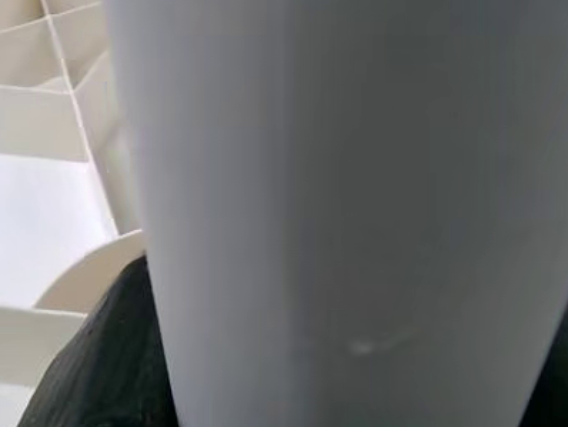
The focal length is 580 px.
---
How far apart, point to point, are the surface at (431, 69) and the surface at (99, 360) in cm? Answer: 4.4 cm
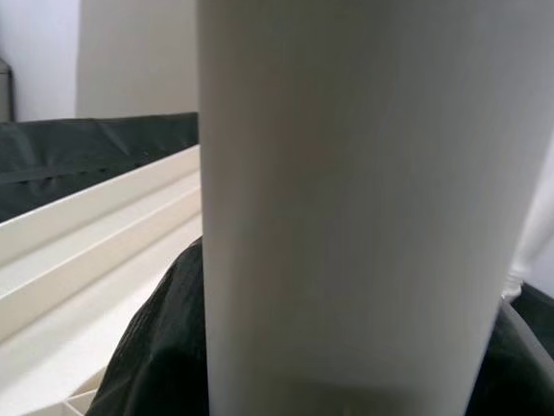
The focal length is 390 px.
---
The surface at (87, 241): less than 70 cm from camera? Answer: Yes
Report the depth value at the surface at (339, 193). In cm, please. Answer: 4.9 cm
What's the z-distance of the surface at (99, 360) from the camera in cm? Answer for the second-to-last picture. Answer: 6.1 cm
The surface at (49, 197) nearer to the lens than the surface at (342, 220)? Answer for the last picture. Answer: No
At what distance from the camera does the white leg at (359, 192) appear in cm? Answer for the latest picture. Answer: 4.9 cm
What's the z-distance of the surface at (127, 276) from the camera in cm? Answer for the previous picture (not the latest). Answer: 7.0 cm
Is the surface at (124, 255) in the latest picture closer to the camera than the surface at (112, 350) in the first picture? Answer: No
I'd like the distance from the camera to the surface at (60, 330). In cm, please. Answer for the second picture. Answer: 24.6 cm
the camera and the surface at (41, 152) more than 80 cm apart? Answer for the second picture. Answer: No
